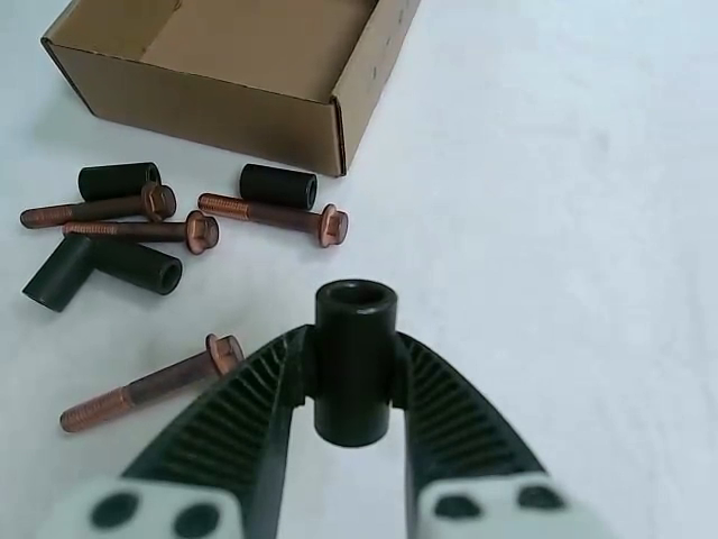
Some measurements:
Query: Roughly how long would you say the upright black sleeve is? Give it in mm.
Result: 46 mm
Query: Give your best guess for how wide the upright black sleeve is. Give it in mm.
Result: 20 mm
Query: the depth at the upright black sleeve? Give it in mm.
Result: 128 mm
